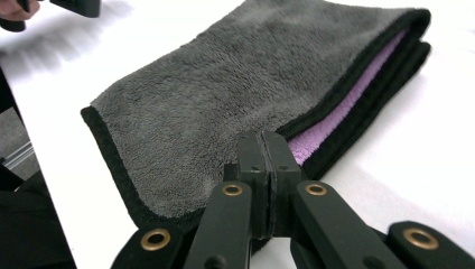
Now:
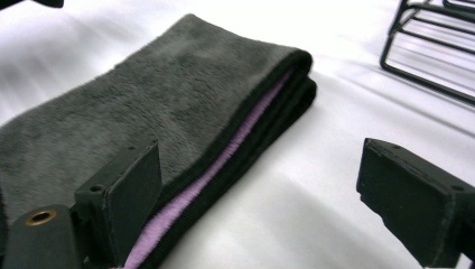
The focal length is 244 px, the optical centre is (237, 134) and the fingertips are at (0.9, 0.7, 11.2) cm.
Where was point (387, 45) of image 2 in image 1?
out of view
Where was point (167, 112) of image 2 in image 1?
[267, 74]
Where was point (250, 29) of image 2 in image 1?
out of view
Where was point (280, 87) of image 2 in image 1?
[392, 49]
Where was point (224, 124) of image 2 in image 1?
[340, 77]
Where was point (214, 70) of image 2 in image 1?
[310, 35]
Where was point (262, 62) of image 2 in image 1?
[371, 22]
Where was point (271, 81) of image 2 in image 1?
[385, 40]
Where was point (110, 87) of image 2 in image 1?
[200, 55]
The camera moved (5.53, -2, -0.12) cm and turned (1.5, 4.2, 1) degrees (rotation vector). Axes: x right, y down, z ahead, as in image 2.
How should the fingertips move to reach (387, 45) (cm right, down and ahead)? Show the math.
Match in image 1: out of view, so can't triangulate
Depth ≈ 17.8 cm
Right of the camera ≈ 11.1 cm
Down from the camera ≈ -6.6 cm
Offset = (right, down, depth) - fingertips = (11.1, -6.6, 17.8) - (0.9, 0.7, 11.2) = (10.2, -7.3, 6.6) cm
Would the fingertips close on that exact spot? no
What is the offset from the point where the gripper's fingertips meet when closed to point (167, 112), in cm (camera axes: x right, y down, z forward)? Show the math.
Match in image 1: (267, 74)
Lens distortion: small
With the camera's turn undone = (267, 74) rotated by (-1.5, -4.2, -1) degrees = (248, 81)
Disparity in x = 248 - 167 = 81 px
Pixels from centre = 248 - 237 = 11 px
Depth = (focal length × move right - pixels from centre × move ahead) / disparity = (244 × 5.53 - 11 × (-0.12)) / 81 = (1349.32 - (-1.32)) / 81 = 1350.64 / 81 = 16.7 cm
Right of the camera = (x - centre x) × depth / focal length = (167 - 237) × 16.7 / 244 = -4.8 cm
Down from the camera = (y - centre y) × depth / focal length = (112 - 134) × 16.7 / 244 = -1.5 cm
Offset = (right, down, depth) - fingertips = (-4.8, -1.5, 16.7) - (0.9, 0.7, 11.2) = (-5.7, -2.2, 5.5) cm
Would the fingertips close on that exact spot? no
